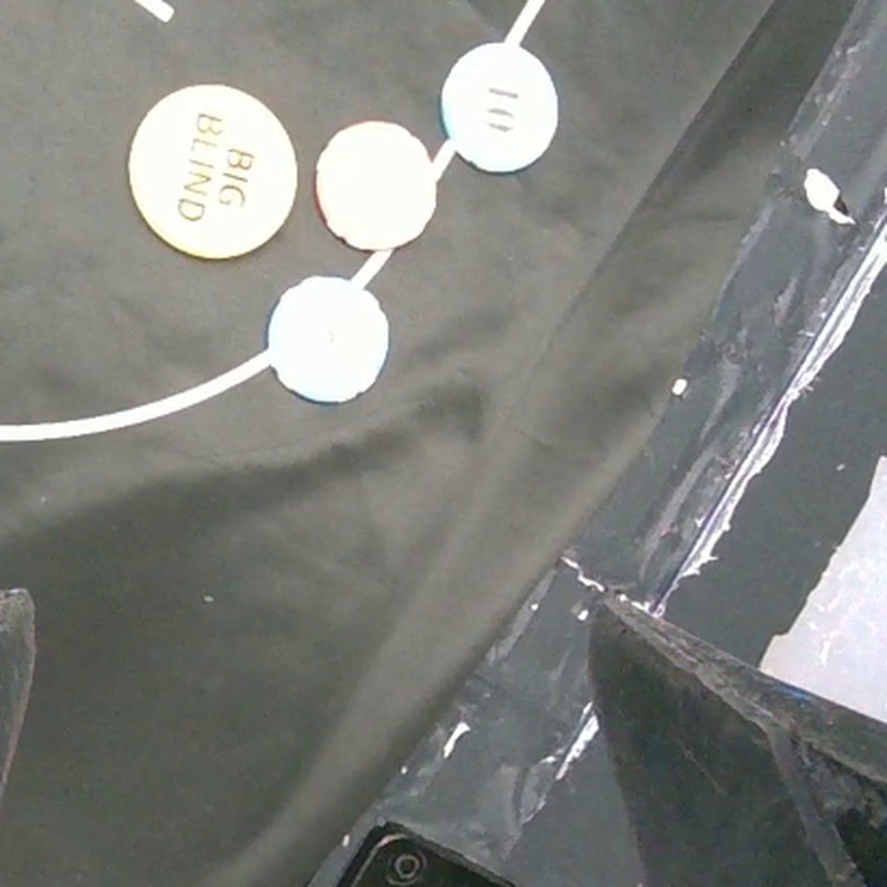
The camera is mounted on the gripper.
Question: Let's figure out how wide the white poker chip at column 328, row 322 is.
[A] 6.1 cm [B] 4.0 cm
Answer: [B] 4.0 cm

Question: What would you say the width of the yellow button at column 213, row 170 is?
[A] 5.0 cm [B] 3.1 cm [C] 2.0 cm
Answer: [A] 5.0 cm

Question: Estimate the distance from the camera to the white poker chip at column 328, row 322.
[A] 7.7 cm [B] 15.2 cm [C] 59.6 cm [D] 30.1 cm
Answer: [D] 30.1 cm

